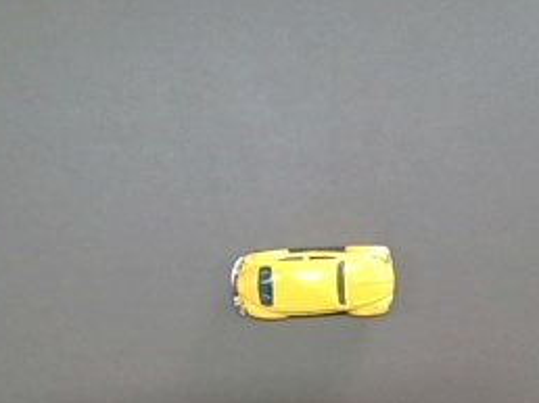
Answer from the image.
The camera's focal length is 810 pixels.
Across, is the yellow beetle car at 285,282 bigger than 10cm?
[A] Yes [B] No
B
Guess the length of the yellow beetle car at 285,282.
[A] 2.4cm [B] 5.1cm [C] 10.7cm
C
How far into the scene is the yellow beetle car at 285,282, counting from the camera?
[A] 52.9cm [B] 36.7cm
A
